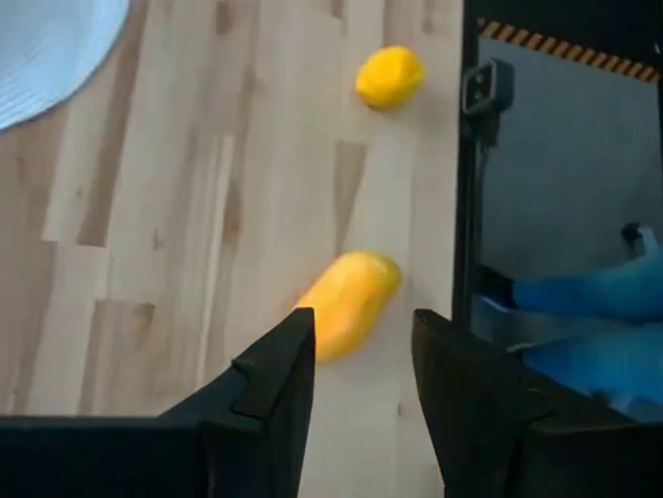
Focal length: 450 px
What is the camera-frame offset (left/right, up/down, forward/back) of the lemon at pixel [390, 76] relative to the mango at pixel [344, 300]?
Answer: Right 4.3 cm; up 19.5 cm; forward 5.6 cm
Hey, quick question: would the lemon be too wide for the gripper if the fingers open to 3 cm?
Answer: Yes
